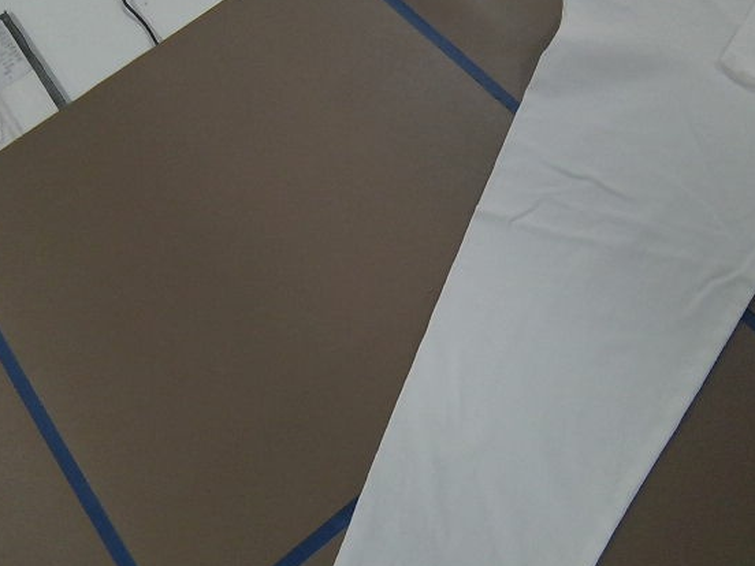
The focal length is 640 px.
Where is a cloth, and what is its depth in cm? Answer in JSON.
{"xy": [650, 186], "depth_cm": 43.9}
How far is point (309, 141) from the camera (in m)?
0.482
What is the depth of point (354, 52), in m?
0.506
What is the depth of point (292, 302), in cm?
43.9
